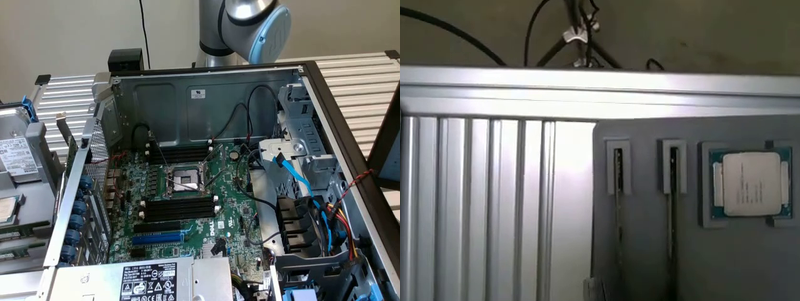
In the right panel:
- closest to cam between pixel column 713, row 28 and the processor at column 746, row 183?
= processor at column 746, row 183
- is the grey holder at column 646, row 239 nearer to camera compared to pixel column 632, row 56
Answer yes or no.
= Yes.
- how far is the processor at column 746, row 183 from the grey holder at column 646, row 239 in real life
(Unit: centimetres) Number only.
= 7.8
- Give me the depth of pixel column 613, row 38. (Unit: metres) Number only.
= 1.131
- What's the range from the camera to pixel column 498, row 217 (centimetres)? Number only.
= 27.9
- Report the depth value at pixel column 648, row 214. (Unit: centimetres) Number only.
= 27.2
